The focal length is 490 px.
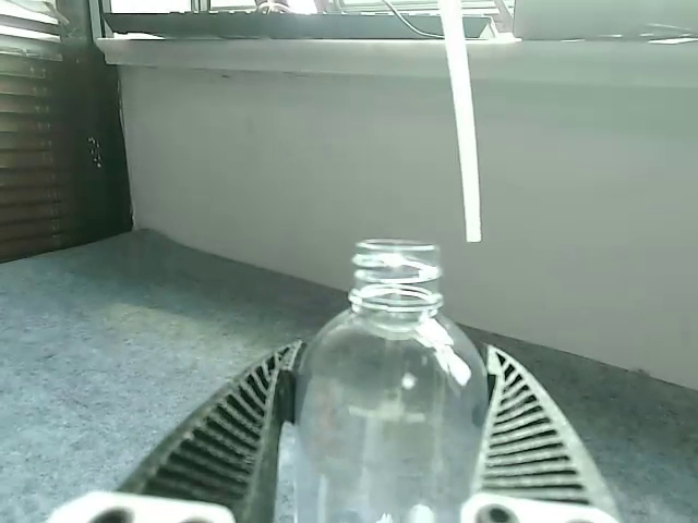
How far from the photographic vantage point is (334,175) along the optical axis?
55.2 centimetres

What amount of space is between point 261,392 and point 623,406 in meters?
0.375

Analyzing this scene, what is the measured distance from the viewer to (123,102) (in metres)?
0.706

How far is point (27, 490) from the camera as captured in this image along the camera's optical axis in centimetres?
28.5

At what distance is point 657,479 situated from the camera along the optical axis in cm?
31.8

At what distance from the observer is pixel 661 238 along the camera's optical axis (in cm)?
40.5

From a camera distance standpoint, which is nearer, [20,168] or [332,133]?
[332,133]

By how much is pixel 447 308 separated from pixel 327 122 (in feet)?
0.790

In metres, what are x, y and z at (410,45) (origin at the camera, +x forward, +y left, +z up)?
(0.443, -0.044, 0.195)

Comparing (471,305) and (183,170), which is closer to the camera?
(471,305)

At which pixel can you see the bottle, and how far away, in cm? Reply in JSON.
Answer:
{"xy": [393, 404], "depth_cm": 10.6}

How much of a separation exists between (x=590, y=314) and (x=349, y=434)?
401 mm

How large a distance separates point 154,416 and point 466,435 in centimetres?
30.9

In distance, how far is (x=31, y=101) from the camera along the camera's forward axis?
62.1 centimetres

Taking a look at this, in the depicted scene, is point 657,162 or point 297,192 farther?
point 297,192

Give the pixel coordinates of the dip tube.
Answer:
(460,121)

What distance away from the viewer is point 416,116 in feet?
1.589

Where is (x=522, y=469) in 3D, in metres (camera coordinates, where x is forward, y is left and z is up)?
(0.086, -0.028, -0.036)

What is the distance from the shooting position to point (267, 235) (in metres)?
0.629
